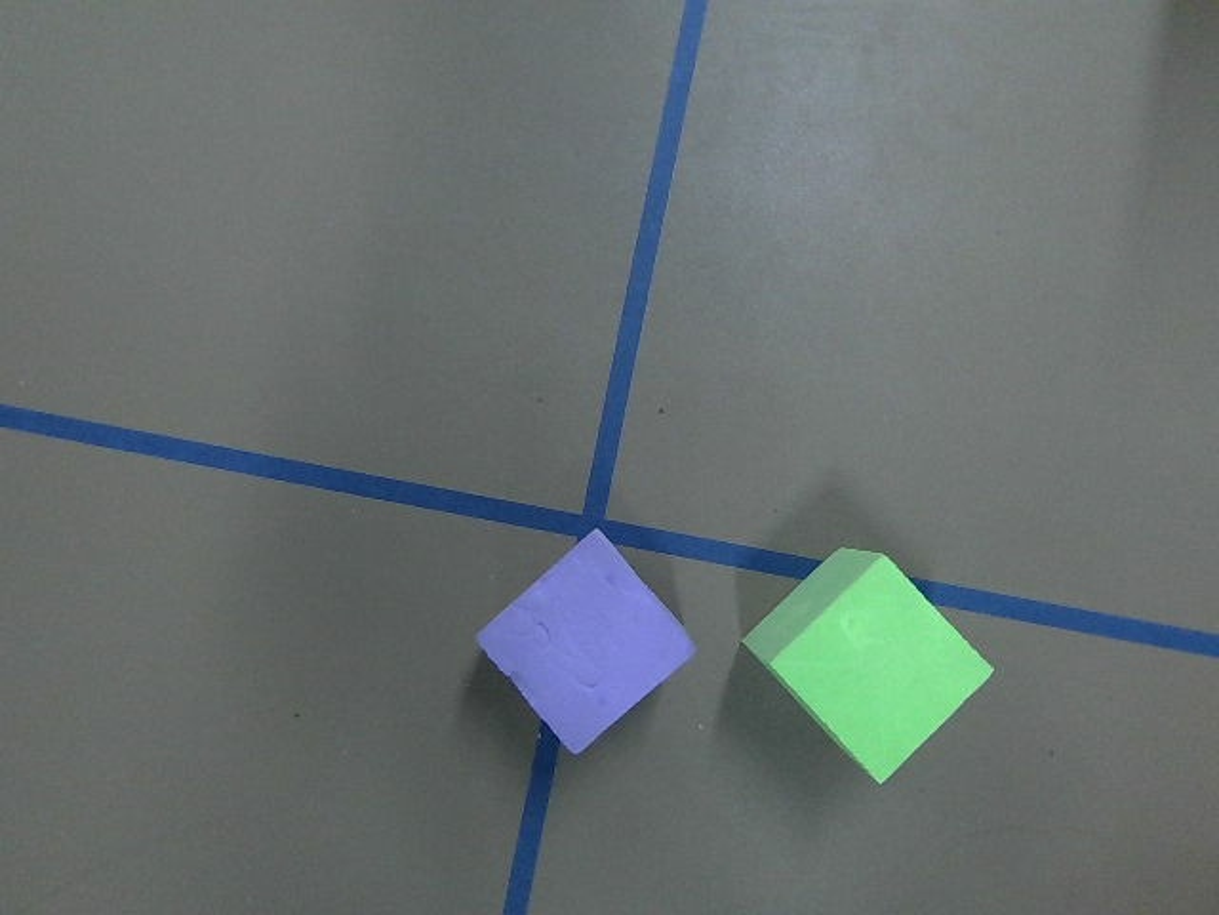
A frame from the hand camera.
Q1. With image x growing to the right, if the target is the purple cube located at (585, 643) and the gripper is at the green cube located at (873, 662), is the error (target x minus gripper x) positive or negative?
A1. negative

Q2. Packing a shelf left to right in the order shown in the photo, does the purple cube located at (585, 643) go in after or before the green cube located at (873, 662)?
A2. before

